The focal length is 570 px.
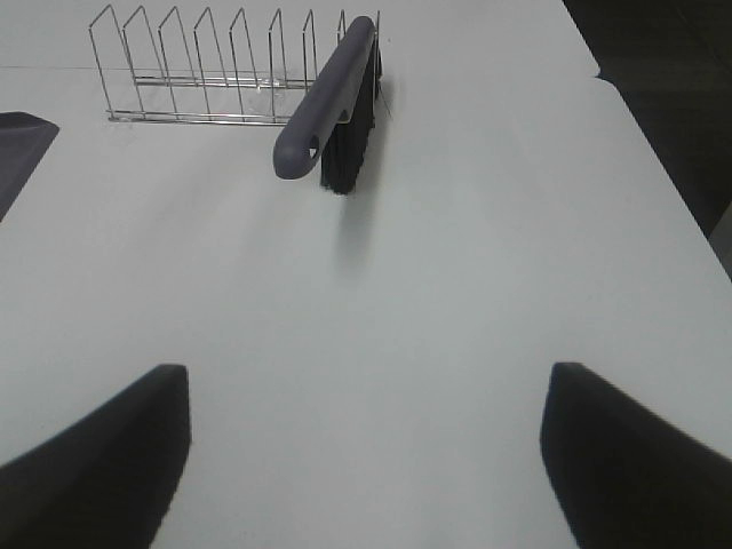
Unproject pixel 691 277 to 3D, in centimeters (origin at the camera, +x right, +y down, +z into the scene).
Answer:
(26.7, 1.9, 47.5)

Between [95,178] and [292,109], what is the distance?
0.734 ft

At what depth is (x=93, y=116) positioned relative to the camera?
2.079 feet

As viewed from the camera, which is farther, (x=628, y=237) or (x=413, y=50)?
(x=413, y=50)

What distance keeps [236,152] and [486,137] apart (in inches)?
10.44

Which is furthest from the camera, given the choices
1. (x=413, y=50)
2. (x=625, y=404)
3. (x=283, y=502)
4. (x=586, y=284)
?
(x=413, y=50)

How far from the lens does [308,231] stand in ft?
1.676

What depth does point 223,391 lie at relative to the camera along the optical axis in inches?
15.69

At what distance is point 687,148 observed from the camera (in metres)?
2.019

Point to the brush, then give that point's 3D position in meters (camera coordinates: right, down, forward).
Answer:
(334, 103), at (-0.025, -0.117, 0.442)

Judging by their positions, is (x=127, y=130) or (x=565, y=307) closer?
(x=565, y=307)

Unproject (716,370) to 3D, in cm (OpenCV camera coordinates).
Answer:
(25.2, 8.3, 41.5)

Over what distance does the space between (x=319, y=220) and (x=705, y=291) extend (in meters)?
0.326

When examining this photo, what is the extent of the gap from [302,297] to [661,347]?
0.274m

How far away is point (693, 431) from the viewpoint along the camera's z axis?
1.255 feet

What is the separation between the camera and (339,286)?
466mm

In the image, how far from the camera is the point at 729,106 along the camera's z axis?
7.223 feet

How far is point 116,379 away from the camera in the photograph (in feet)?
1.327
